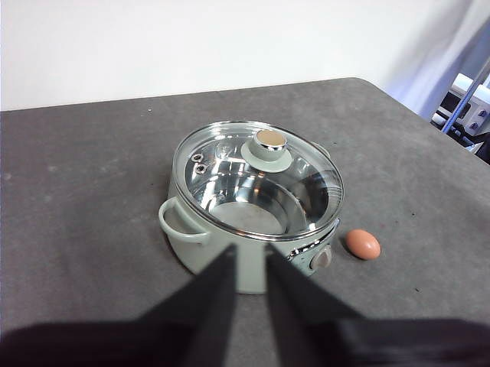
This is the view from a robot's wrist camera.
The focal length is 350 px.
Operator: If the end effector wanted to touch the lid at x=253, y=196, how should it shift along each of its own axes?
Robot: Right by 0.4 centimeters, then down by 15.2 centimeters, then forward by 42.3 centimeters.
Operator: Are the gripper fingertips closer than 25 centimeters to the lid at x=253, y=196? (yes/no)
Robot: No.
